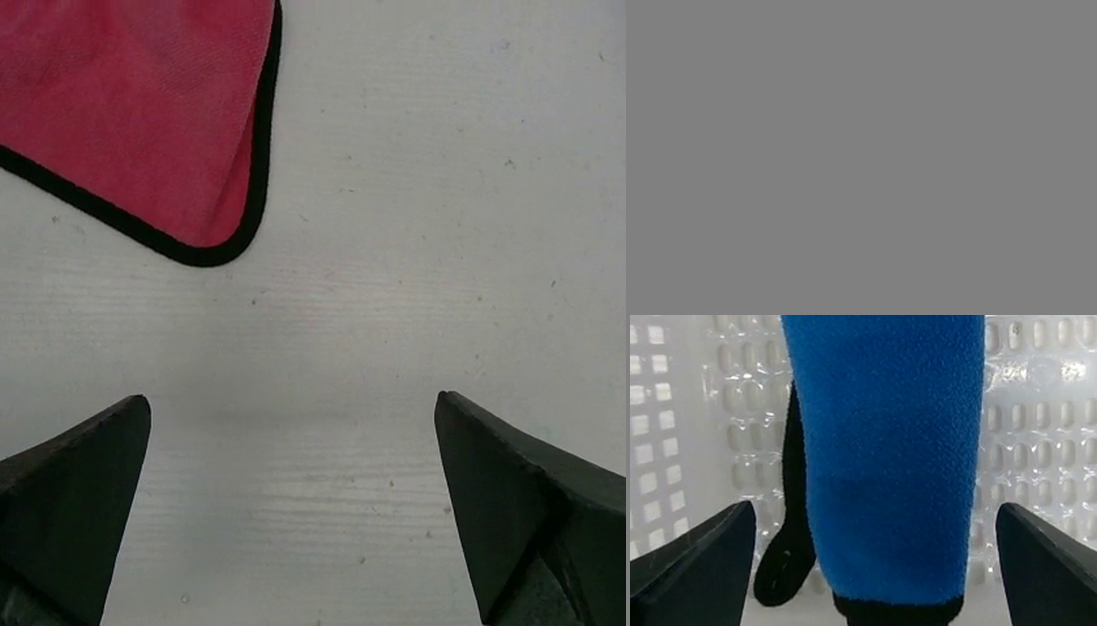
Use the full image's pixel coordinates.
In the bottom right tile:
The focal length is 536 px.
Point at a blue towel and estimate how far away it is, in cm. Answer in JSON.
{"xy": [876, 375], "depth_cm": 16.5}
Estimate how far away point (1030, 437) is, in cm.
21.5
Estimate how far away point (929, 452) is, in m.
0.166
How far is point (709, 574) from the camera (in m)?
0.108
